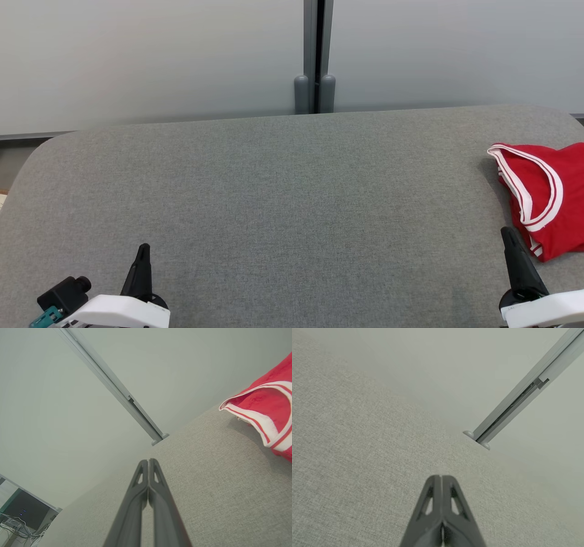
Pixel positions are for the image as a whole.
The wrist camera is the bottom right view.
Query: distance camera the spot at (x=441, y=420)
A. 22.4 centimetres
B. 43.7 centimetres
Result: B
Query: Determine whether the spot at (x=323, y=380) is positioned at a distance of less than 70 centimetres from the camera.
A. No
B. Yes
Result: B
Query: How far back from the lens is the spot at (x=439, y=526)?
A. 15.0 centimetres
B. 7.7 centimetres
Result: B
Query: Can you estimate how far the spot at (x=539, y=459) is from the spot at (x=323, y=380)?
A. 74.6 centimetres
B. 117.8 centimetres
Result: A
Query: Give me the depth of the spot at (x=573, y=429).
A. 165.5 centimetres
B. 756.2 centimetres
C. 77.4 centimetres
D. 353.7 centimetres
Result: C
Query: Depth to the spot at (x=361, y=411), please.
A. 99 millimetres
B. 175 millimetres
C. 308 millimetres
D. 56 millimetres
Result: C
